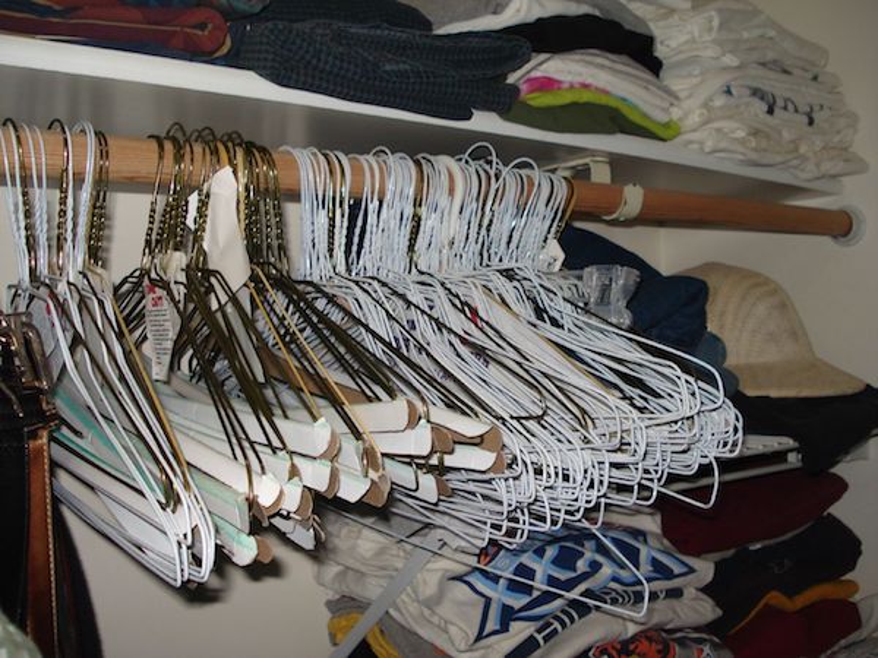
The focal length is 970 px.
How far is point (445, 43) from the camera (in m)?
1.002
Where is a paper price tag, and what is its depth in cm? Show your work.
Position in the image: (160, 329)
Opposite edges: (155, 285), (164, 380)
Apparent size = sqrt((164 - 155)^2 + (380 - 285)^2) = 95 px
Actual size: about 8.4 cm
Distance from the camera = focal length * actual size / apparent size = 970 * 8.4 / 95 = 85.8 cm
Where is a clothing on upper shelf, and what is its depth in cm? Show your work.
Position in the image: (387, 65)
Opposite edges: (237, 50), (515, 88)
Apparent size = sqrt((515 - 237)^2 + (88 - 50)^2) = 281 px
Actual size: about 28.4 cm
Distance from the camera = focal length * actual size / apparent size = 970 * 28.4 / 281 = 98.0 cm
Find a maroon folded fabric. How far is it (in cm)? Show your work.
Position in the image: (749, 511)
Opposite edges: (663, 532), (846, 486)
Apparent size = sqrt((846 - 663)^2 + (532 - 486)^2) = 189 px
Actual size: about 25.7 cm
Distance from the camera = focal length * actual size / apparent size = 970 * 25.7 / 189 = 131.9 cm
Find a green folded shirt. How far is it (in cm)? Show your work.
Position in the image: (587, 114)
Opposite edges: (501, 114), (679, 127)
Apparent size = sqrt((679 - 501)^2 + (127 - 114)^2) = 178 px
Actual size: about 21.1 cm
Distance from the camera = focal length * actual size / apparent size = 970 * 21.1 / 178 = 115.0 cm
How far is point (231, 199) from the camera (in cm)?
86.1
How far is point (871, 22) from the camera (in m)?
1.486
